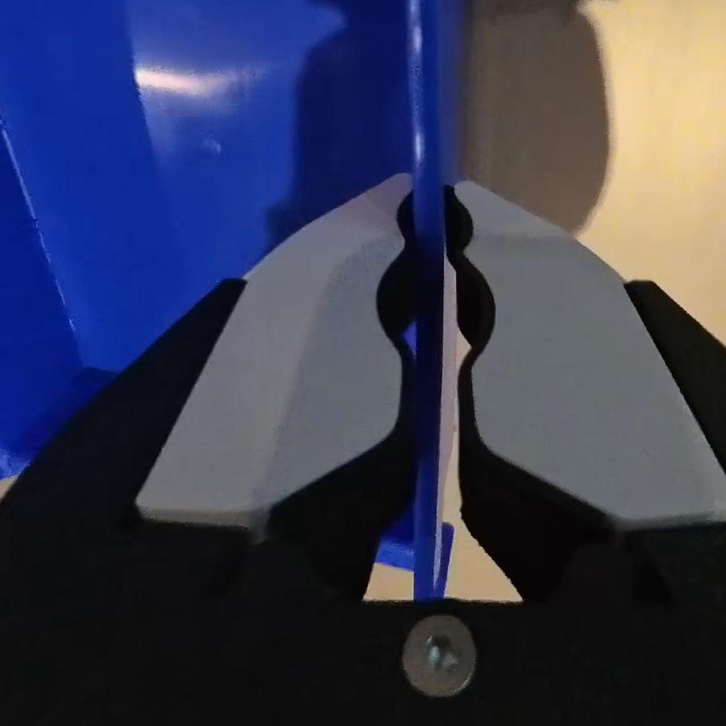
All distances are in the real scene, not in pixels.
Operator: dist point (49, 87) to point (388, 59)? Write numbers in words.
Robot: one hundred thirty millimetres
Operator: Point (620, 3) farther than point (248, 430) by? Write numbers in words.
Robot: eighty-five millimetres
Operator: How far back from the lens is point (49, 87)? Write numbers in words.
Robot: two hundred twenty-three millimetres
